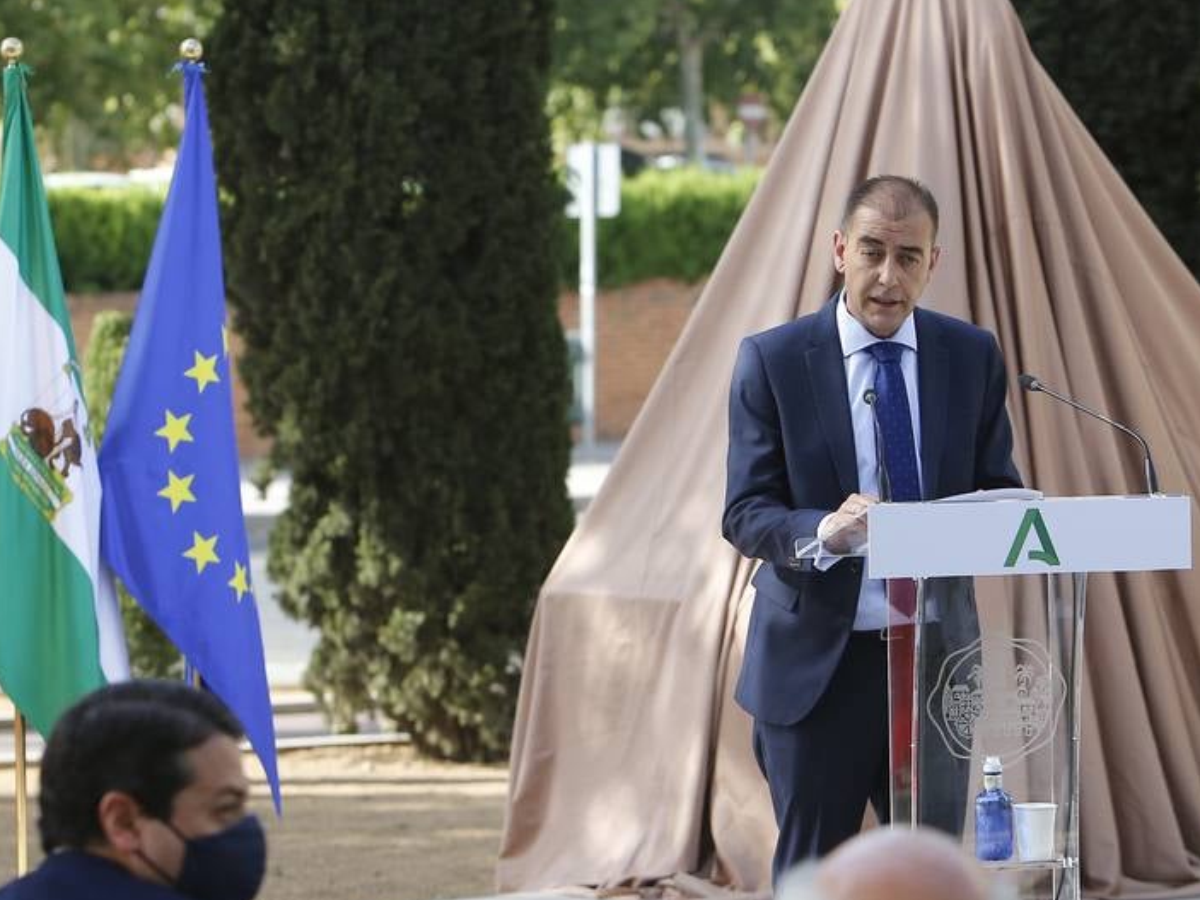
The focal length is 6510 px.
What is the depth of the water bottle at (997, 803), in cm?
1182.8
